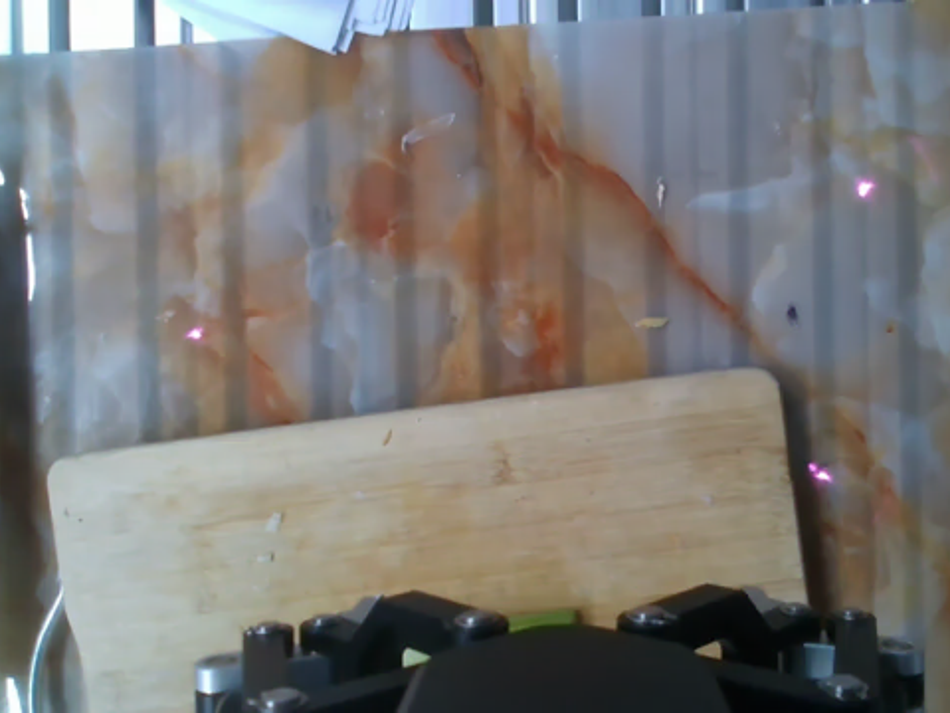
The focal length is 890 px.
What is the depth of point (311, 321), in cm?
41.8
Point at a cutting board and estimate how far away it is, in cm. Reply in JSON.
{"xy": [436, 525], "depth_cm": 40.0}
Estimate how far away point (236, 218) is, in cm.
41.7
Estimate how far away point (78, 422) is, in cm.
41.5
